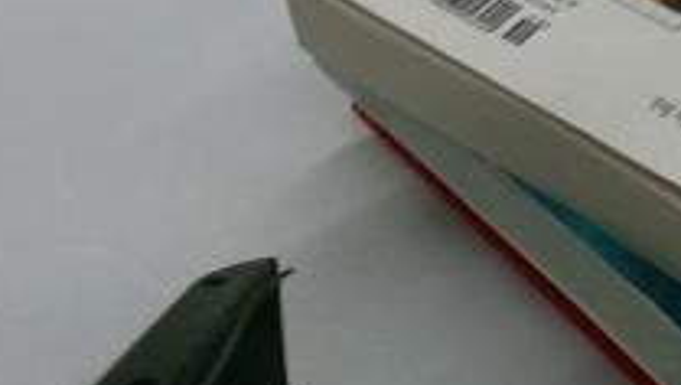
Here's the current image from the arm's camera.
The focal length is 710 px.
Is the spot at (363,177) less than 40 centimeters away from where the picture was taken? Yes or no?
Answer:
yes
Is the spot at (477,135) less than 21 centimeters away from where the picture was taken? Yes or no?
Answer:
yes
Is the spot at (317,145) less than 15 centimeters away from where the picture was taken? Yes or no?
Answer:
no
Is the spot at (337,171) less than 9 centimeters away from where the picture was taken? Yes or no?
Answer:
no
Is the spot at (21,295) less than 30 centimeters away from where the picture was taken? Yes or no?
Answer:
yes
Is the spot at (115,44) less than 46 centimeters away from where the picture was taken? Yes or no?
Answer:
yes
